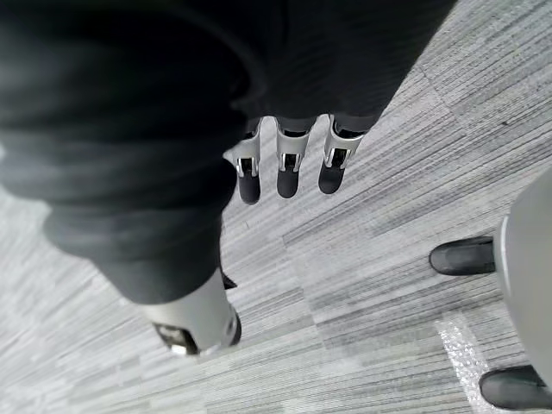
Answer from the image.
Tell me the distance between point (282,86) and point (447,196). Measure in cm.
56.4 cm
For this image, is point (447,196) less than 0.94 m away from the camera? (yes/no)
Yes
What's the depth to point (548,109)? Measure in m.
About 0.440 m from the camera.
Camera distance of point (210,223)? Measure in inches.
It's 2.5 in away.
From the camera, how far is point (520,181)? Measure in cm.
45.7 cm, roughly.
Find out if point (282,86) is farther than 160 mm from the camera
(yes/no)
No
